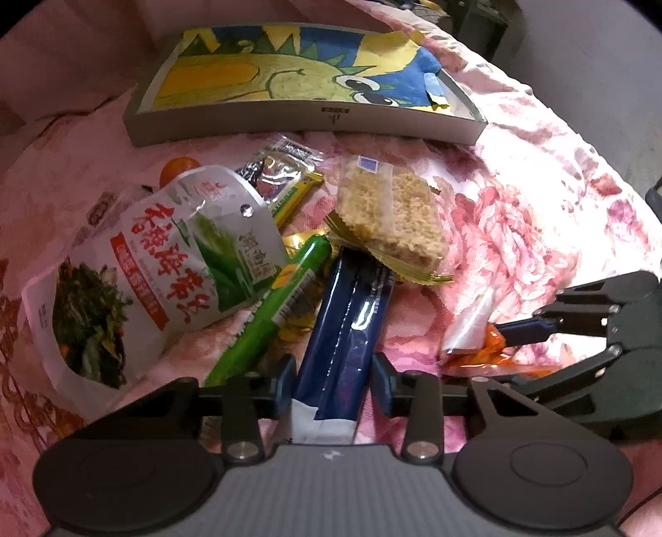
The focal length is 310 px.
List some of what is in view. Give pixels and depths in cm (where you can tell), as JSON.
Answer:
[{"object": "puffed rice cake pack", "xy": [393, 215], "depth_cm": 18.2}, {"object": "dark blue snack pack", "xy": [348, 326], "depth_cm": 15.5}, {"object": "orange packet", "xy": [476, 351], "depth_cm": 16.4}, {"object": "white seaweed pouch", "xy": [157, 264], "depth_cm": 13.3}, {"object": "orange cap", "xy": [178, 169]}, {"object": "grey shallow box", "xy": [306, 124], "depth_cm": 23.9}]

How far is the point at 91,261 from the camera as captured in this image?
0.125 m

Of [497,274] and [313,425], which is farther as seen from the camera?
[497,274]

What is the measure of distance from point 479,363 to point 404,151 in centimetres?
20.4

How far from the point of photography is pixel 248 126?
229 millimetres

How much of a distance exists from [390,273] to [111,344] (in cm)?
15.9

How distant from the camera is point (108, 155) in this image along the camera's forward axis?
20.2 centimetres

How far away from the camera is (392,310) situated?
0.632 ft

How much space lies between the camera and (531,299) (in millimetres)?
218

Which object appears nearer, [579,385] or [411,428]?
[411,428]

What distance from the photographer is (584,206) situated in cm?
34.0

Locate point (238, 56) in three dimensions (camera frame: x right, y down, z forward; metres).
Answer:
(-0.123, -0.302, 0.302)

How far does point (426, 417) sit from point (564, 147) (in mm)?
501

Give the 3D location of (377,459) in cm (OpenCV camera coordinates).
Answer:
(0.9, 3.7, 5.8)

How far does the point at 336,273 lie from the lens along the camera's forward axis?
17.0 cm

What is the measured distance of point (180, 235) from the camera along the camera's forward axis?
14.2 centimetres

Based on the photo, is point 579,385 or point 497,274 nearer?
point 579,385

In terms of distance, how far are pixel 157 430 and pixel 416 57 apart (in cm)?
49.5
